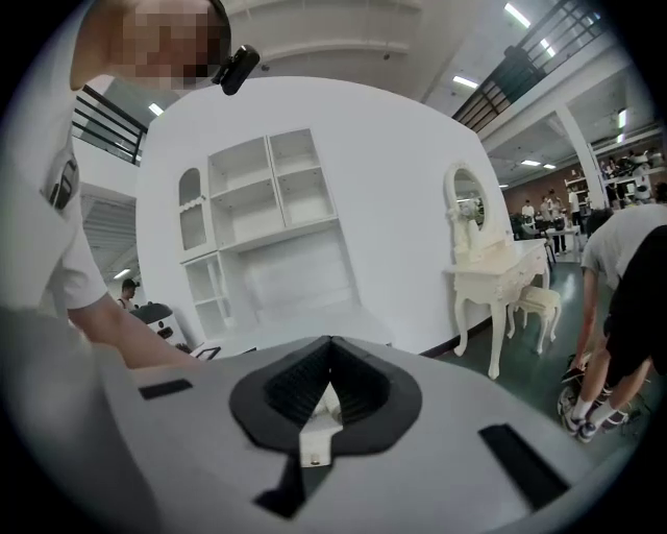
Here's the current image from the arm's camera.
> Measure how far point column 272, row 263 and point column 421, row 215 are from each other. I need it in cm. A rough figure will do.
115
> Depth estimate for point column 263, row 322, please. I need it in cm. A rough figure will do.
98
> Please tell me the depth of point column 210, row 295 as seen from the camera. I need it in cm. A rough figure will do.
92
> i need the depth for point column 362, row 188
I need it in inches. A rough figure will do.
41
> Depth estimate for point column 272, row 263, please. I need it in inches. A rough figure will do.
42
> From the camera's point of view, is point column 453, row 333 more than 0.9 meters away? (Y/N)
Y.
